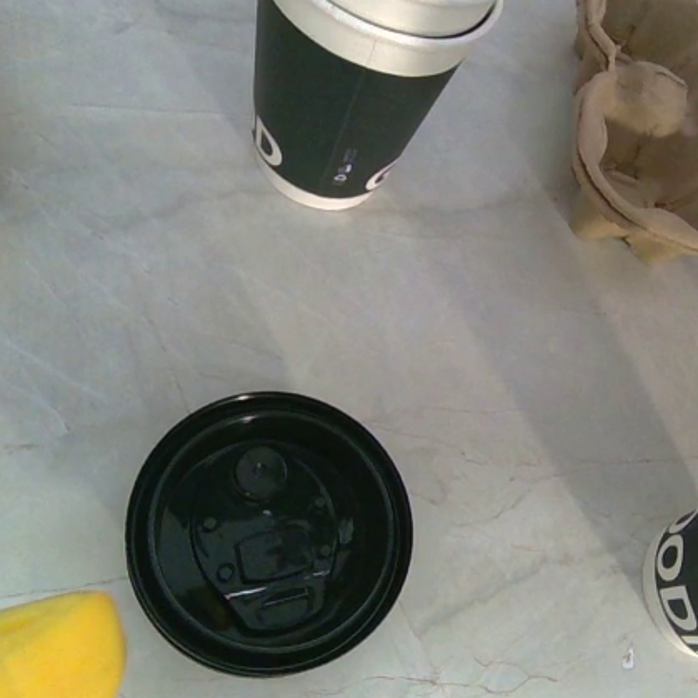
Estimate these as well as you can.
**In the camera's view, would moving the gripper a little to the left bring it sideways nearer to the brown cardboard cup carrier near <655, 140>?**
No

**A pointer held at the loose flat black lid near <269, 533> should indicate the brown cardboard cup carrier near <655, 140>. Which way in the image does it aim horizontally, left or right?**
Right

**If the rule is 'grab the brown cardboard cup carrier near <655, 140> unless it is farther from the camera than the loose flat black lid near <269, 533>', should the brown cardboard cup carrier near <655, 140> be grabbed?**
No

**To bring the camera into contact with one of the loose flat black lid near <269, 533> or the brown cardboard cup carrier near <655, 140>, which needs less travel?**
The loose flat black lid

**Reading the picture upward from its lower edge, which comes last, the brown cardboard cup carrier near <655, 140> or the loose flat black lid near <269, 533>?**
The brown cardboard cup carrier

